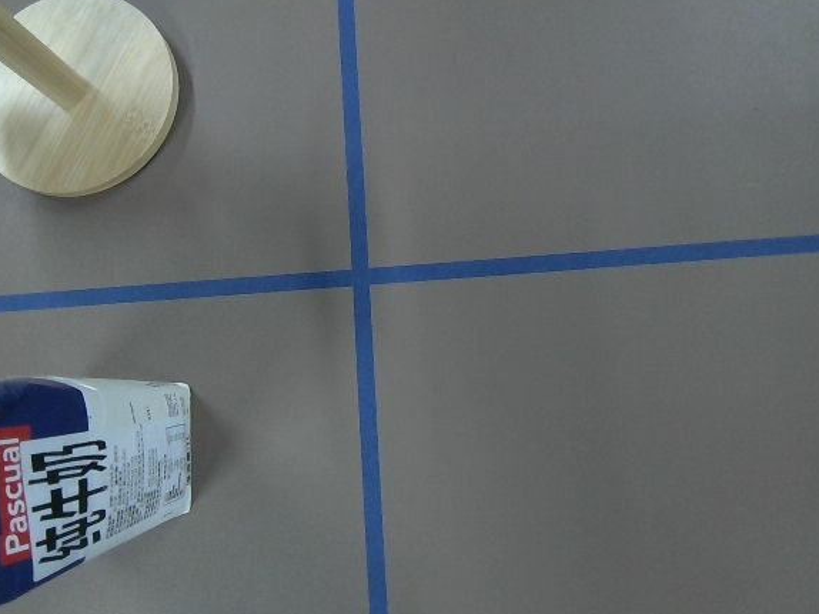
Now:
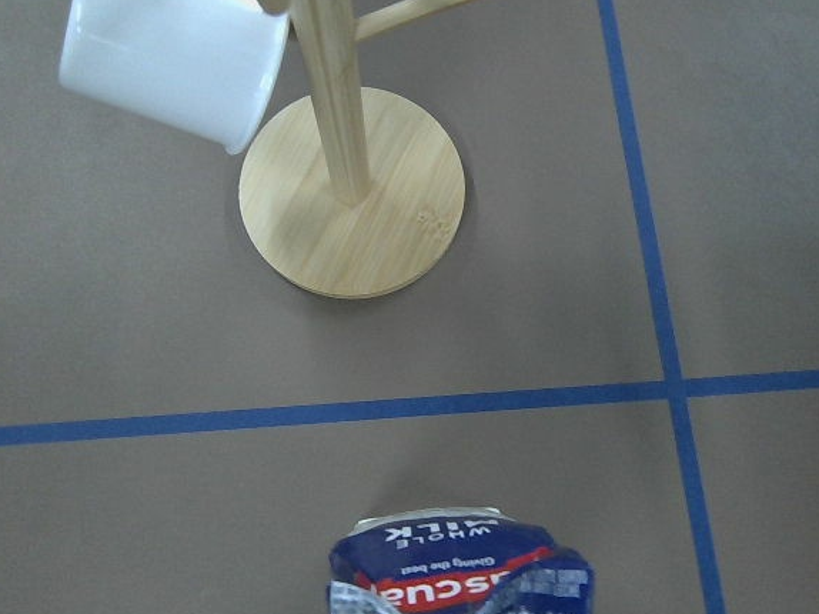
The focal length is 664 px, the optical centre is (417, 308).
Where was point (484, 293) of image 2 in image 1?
[192, 189]
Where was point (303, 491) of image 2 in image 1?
[21, 366]
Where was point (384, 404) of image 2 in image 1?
[95, 291]
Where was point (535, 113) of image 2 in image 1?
[255, 12]
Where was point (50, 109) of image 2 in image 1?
out of view
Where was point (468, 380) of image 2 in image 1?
[171, 269]
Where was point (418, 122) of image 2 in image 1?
[134, 25]
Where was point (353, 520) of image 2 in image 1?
hidden
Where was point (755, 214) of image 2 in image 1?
[459, 109]
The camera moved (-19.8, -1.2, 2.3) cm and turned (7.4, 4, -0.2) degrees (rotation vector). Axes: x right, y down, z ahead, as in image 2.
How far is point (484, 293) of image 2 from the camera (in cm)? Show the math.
Match in image 1: (192, 189)
Lens distortion: small
Corrected for the turn = (192, 189) rotated by (-7.4, -4, 0.2) degrees = (143, 273)
Disparity in x = 143 - 484 = -341 px
Pixels from centre = 143 - 417 = -274 px
Depth = (focal length × move right - pixels from centre × move ahead) / disparity = (664 × (-19.8) - (-274) × 2.3) / (-341) = (-13147.2 - (-630.2)) / (-341) = -12517 / (-341) = 36.7 cm
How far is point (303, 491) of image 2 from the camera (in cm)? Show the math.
Match in image 1: (21, 366)
Lens distortion: small
Corrected for the turn = (21, 366) rotated by (-7.4, -4, 0.2) degrees = (-54, 457)
Disparity in x = -54 - 303 = -357 px
Pixels from centre = -54 - 417 = -471 px
Depth = (focal length × move right - pixels from centre × move ahead) / disparity = (664 × (-19.8) - (-471) × 2.3) / (-357) = (-13147.2 - (-1083.3)) / (-357) = -12063.9 / (-357) = 33.8 cm
